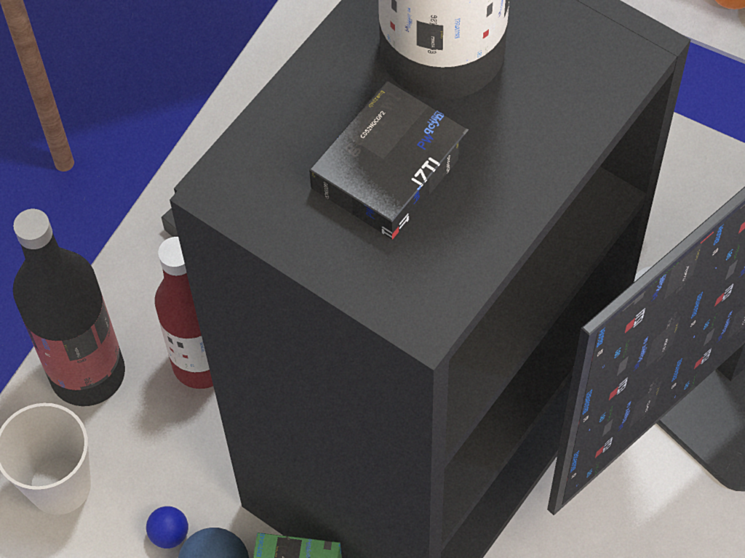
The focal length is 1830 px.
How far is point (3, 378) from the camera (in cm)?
250.3
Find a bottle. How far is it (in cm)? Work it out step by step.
Pixel: (65, 316)
Edges: (22, 320), (101, 293)
Apparent size = √((101 - 22)² + (320 - 293)²) = 83 px
True size ≈ 7.4 cm
Depth = focal length · true size / apparent size = 1830 · 7.4 / 83 = 163.2 cm
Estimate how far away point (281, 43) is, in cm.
200.1
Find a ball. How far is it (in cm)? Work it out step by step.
Pixel: (166, 527)
Edges: (146, 527), (188, 527)
Apparent size = 188 - 146 = 42 px
True size ≈ 3.9 cm
Depth = focal length · true size / apparent size = 1830 · 3.9 / 42 = 169.9 cm
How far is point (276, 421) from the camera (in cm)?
146.8
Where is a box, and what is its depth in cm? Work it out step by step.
Pixel: (389, 159)
Edges: (346, 209), (430, 107)
Apparent size = √((430 - 346)² + (209 - 107)²) = 132 px
True size ≈ 9.0 cm
Depth = focal length · true size / apparent size = 1830 · 9.0 / 132 = 124.8 cm
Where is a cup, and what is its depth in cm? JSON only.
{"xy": [46, 457], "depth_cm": 176.9}
